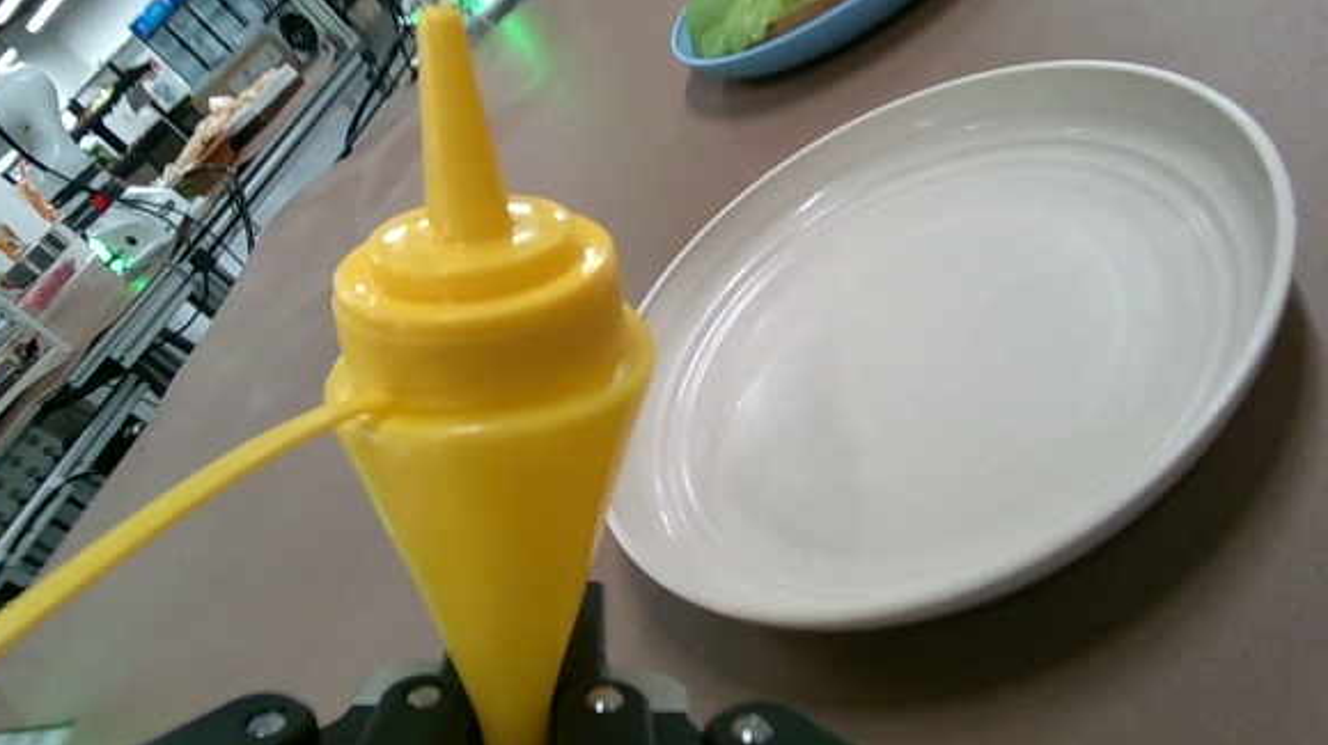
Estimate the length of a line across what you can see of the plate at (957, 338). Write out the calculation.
True size ≈ 18.5 cm
Edge pixels: (622, 543), (1275, 151)
Size in pixels = √((1275 - 622)² + (543 - 151)²) = 762 px
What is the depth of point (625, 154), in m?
0.517
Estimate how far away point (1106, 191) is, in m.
0.248
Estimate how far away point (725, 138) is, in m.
0.447
